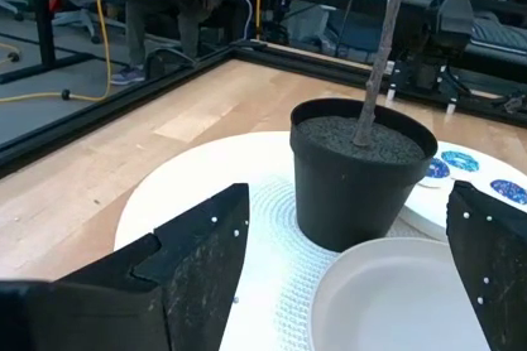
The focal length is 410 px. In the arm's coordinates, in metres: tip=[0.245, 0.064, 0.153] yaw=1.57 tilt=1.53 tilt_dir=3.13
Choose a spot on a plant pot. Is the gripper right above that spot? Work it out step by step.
Plant pot: pixel (360, 172)
Spot straight below the gripper: below the image
Error right in the image ≈ 0.037 m
Error up in the image ≈ 0.163 m
Image right, in the arm's axes = (cos(yaw), sin(yaw)) = (cos(1.57), sin(1.57)) = (0.001, 1.000)
Image up, in the arm's axes = (-sin(yaw), cos(yaw)) = (-1.000, 0.001)
Move = error right * image right + error up * image up = 0.037 * (0.001, 1.000) + 0.163 * (-1.000, 0.001) = (-0.163, 0.037) m
Target = tip + move = (0.245, 0.064) + (-0.163, 0.037) = (0.082, 0.101) m
Distance to move = sqrt((-0.163)^2 + 0.037^2) = 0.167 m
Lined up (within 0.02 m)? 0.167 >= 0.02, so no
